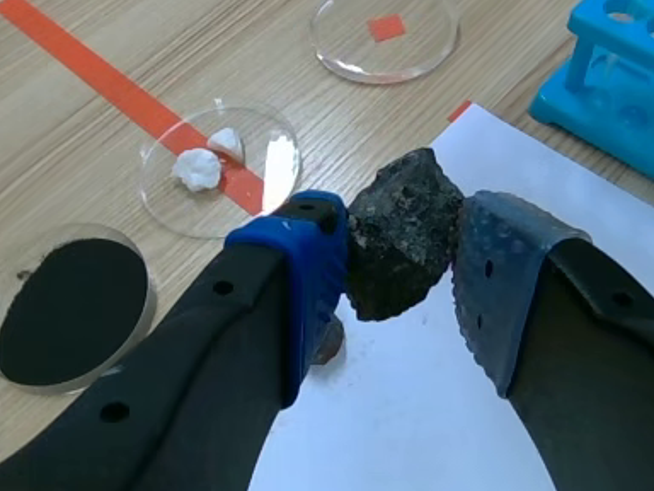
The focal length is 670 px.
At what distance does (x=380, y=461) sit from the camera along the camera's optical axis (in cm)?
27.6

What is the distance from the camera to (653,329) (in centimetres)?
9.0

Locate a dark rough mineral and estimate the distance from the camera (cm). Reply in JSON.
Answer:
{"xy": [401, 259], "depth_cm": 14.7}

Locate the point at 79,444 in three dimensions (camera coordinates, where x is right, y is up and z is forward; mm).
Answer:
(-27, -21, 72)

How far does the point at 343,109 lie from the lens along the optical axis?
0.372 metres

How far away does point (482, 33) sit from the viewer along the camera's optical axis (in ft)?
1.285

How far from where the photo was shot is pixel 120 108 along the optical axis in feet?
1.273

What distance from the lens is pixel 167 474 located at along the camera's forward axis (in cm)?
7.4

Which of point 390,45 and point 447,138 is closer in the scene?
point 447,138

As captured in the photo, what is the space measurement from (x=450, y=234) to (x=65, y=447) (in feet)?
0.322

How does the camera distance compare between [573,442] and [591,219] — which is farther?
[591,219]

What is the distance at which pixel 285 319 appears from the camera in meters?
0.117

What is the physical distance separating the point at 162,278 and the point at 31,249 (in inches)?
2.94

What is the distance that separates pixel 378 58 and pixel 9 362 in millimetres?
253

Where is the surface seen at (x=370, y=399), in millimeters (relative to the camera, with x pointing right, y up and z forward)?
(18, -66, 289)

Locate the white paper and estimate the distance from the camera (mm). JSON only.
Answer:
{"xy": [457, 476], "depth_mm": 270}

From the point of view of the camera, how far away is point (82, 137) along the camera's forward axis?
1.246 feet

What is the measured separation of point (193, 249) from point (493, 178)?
0.155m

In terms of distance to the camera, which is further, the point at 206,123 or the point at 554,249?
the point at 206,123
